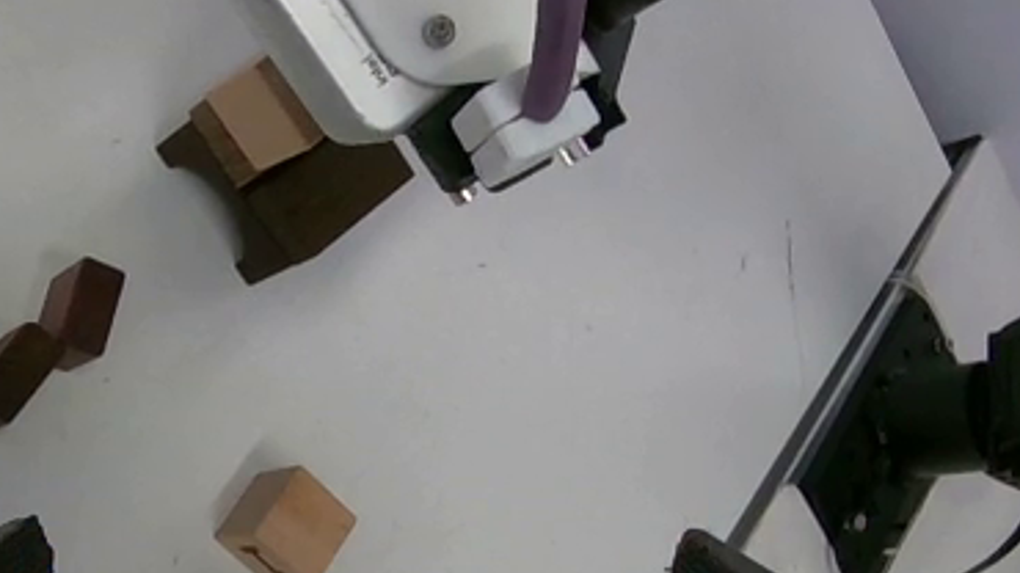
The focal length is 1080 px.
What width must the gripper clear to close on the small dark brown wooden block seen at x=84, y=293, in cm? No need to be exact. 2 cm
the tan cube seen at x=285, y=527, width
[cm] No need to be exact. 4 cm
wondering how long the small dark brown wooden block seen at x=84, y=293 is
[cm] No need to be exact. 3 cm
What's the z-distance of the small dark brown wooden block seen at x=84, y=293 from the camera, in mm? 329 mm
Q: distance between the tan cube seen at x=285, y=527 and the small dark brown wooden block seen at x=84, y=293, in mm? 100 mm
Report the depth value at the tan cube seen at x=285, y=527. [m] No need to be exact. 0.36 m
